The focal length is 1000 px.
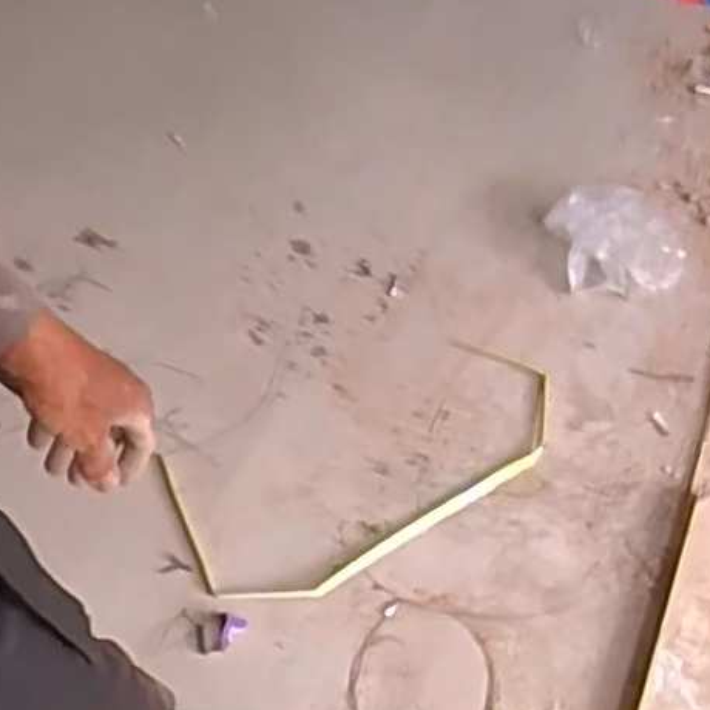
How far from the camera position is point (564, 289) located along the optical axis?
55.36 inches

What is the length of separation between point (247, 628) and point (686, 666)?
0.51 meters

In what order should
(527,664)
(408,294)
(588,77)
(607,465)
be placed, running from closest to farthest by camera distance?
(527,664) → (607,465) → (408,294) → (588,77)

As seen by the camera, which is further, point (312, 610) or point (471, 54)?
point (471, 54)

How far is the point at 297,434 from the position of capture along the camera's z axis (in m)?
1.31

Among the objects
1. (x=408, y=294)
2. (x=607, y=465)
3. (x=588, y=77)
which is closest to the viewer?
(x=607, y=465)

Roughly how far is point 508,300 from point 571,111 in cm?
38.0

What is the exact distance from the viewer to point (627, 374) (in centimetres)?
135.5

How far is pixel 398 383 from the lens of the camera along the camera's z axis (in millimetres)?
1347

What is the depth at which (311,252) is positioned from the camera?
1444 mm

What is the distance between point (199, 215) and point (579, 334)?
0.58 metres

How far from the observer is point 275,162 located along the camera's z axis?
1.53 meters

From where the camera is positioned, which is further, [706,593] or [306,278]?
[306,278]

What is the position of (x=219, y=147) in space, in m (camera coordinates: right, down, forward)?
(-0.208, -0.320, 1.536)

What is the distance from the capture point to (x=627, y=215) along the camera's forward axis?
1.36 m

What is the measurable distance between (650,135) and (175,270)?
752mm

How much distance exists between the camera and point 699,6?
1.69 meters

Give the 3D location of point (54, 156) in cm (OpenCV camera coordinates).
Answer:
(-45.8, -30.3, 152.9)

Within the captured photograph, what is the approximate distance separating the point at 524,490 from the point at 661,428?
0.694 feet

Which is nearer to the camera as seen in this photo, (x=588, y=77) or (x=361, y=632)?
(x=361, y=632)

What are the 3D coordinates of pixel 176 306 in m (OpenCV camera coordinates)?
(-0.250, -0.069, 1.408)

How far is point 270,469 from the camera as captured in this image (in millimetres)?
1281

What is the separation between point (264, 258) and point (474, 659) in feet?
2.06
